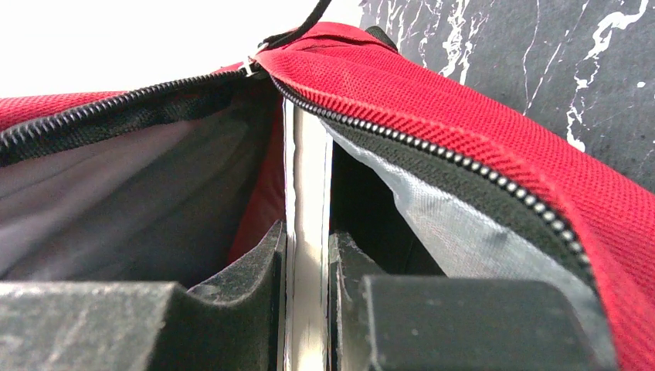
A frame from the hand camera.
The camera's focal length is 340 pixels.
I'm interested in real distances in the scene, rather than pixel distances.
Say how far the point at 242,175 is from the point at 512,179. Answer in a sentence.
As the crow flies, the point at 242,175 to the point at 512,179 is 133 mm.
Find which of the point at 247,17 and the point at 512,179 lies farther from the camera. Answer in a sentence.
Between the point at 247,17 and the point at 512,179, the object deeper in the scene is the point at 247,17.
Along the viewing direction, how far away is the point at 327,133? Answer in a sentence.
The point at 327,133 lies at roughly 118 mm from the camera.
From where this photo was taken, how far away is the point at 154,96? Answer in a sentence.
From where the picture was taken, the point at 154,96 is about 118 mm away.
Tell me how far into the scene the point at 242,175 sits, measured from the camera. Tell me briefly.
The point at 242,175 is at a depth of 177 mm.
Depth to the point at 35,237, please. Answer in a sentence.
The photo places the point at 35,237 at a depth of 145 mm.
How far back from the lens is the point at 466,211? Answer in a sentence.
From the lens, the point at 466,211 is about 85 mm away.
